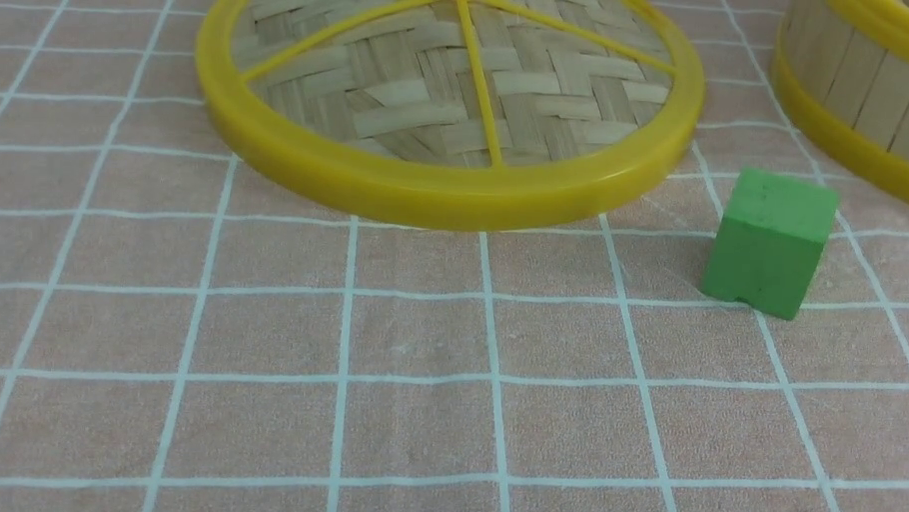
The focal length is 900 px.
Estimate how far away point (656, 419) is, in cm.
28.2
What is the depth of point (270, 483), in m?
0.252
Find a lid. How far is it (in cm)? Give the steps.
Position in the image: (450, 89)
Edge pixels: (211, 115), (698, 115)
Span in pixels = 698 − 211 = 487 px
Actual span ≈ 19.9 cm
Distance = focal length × actual span ÷ span in pixels = 900 × 19.9 ÷ 487 = 36.8 cm
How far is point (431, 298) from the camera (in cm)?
31.0
